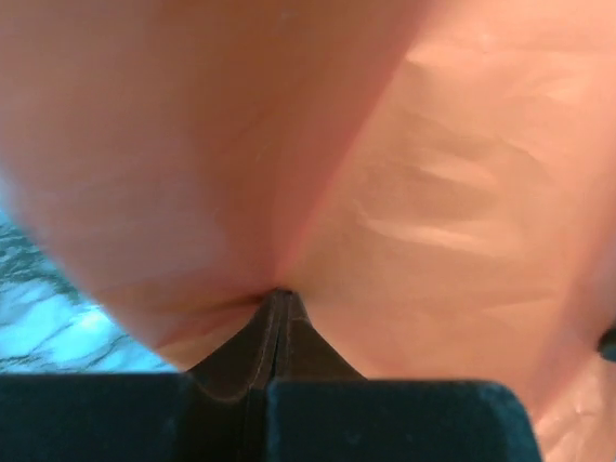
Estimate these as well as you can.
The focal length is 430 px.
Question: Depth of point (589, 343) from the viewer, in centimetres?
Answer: 23.4 centimetres

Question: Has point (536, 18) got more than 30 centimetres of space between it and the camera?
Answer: no

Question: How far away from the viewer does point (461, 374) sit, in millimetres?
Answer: 198 millimetres

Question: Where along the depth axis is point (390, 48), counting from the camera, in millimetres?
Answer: 139 millimetres

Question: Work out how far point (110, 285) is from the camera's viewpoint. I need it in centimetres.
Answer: 13.1 centimetres

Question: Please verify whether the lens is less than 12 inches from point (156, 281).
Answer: yes

